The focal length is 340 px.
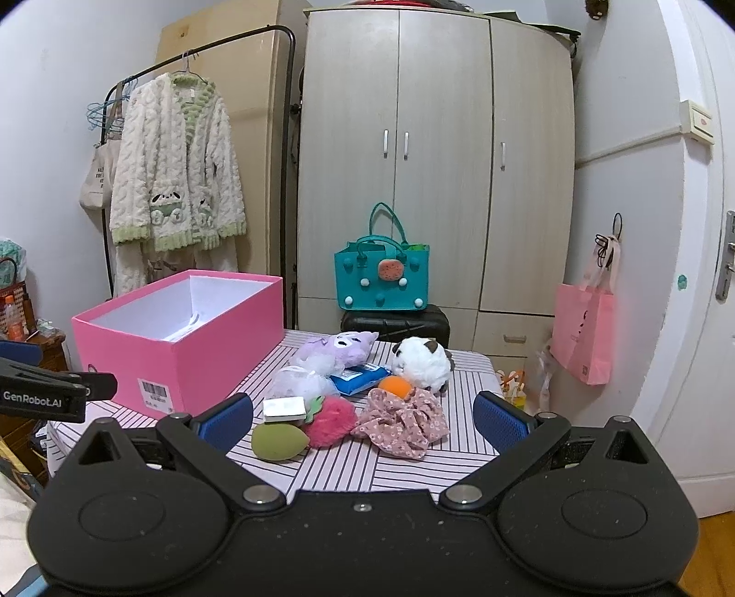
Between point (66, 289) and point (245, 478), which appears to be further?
point (66, 289)

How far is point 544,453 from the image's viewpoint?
0.221ft

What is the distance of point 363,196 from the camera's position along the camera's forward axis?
1158 millimetres

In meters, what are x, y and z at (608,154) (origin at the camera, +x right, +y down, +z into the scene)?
(0.809, -0.541, 0.810)

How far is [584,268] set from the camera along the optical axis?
1.02 m

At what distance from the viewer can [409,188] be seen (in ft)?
3.72

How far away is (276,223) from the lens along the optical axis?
138.6 centimetres

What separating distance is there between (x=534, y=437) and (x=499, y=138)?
125.4 cm

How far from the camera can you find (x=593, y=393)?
0.84 m

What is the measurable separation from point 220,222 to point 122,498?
1.30 metres

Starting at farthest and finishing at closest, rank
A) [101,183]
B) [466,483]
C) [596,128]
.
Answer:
[101,183] > [596,128] > [466,483]

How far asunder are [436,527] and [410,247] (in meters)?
1.16

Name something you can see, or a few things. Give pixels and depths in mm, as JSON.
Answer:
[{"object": "purple plush", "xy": [337, 348], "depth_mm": 450}]

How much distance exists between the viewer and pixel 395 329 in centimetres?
107.0

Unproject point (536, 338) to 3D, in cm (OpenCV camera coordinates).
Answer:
(70.8, 7.8, 126.5)

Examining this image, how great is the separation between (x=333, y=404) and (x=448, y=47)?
127.2cm

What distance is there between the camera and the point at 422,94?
101.2cm
